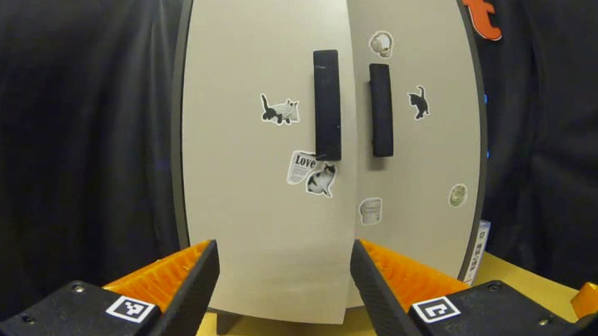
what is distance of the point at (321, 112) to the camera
Roughly 0.279 m

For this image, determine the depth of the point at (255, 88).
Roughly 0.297 m

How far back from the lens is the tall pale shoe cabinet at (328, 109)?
Roughly 0.278 m

